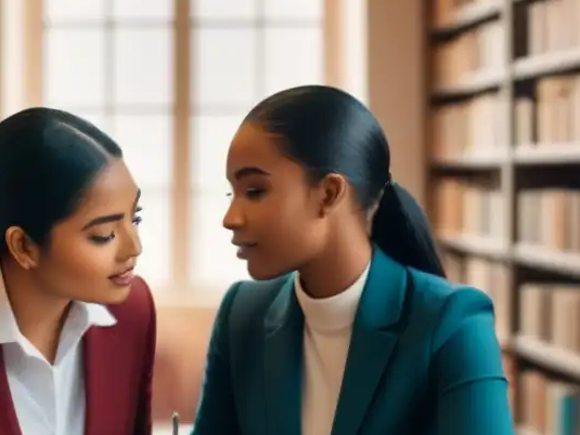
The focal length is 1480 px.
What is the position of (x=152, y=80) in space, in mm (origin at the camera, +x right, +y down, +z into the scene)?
(-657, -655, 7031)

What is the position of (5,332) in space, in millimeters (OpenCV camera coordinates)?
(-386, 157, 1990)

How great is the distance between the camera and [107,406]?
211 centimetres

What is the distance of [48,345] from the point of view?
2082mm

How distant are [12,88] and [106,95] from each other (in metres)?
0.48

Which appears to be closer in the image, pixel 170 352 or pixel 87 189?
pixel 87 189

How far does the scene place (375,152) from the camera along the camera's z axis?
2090 millimetres

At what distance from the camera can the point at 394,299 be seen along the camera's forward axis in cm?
207

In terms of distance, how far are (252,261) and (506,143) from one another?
3.70 m

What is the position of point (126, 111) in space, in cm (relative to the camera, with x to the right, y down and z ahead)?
(-78, -51, 703)

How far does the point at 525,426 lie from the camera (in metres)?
5.59

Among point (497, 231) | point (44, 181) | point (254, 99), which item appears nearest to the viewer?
point (44, 181)

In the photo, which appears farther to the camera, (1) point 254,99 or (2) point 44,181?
(1) point 254,99

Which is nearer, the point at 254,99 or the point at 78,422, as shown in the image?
the point at 78,422

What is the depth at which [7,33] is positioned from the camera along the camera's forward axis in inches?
264

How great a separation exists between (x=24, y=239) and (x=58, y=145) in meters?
0.14

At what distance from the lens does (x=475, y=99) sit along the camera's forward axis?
643 centimetres

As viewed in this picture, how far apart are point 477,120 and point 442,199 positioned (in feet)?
2.22

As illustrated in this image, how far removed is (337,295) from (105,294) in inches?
13.1

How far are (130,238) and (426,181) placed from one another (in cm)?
481

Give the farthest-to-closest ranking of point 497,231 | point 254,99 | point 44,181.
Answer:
1. point 254,99
2. point 497,231
3. point 44,181

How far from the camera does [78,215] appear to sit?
6.40 ft

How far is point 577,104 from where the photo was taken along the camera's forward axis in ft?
16.3
